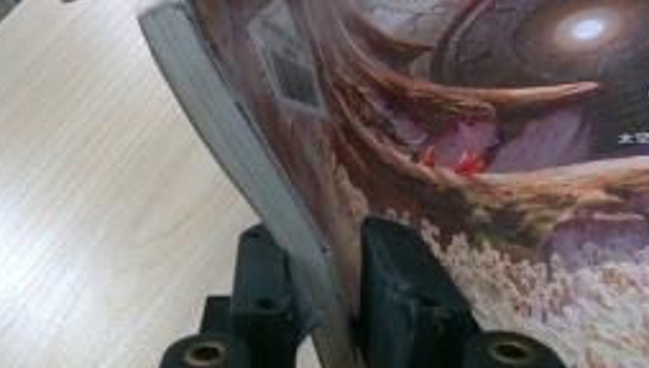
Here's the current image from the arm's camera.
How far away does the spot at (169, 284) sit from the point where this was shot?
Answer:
20.1cm
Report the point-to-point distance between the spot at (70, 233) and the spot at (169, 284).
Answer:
7.2cm
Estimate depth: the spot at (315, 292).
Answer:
8.6cm
